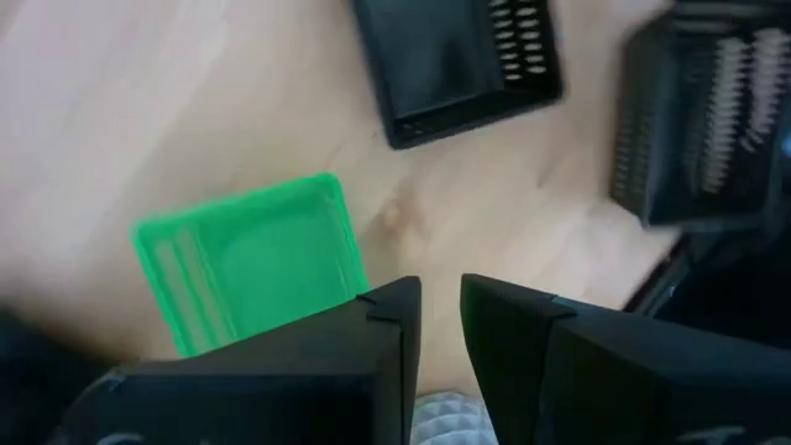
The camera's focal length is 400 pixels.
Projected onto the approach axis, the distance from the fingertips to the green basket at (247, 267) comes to 16.9 centimetres.
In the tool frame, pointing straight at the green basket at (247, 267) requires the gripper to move down.
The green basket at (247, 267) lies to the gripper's left.
